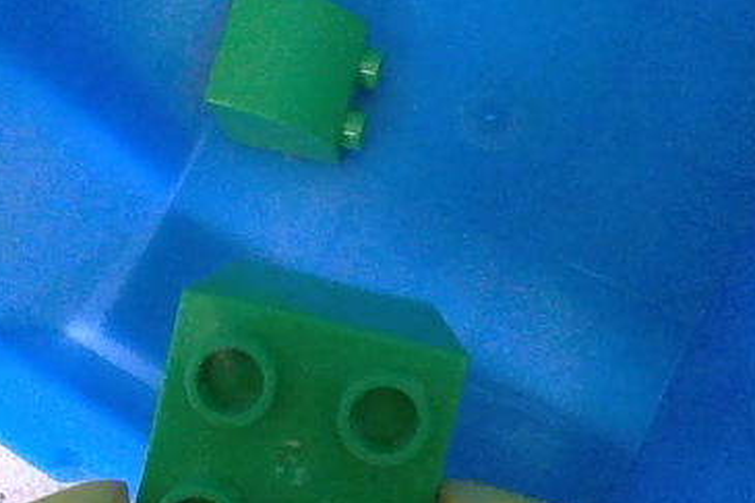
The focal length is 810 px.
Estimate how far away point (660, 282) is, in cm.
18.6
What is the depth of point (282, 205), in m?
0.204
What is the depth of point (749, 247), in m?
0.181
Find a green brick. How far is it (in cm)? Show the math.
Location: (303, 454)
Opposite edges: (158, 409), (444, 477)
Apparent size = √((444 − 158)² + (477 − 409)²) = 294 px
Physical size ≈ 3.1 cm
Distance from the camera = focal length × physical size / apparent size = 810 × 3.1 / 294 = 8.5 cm
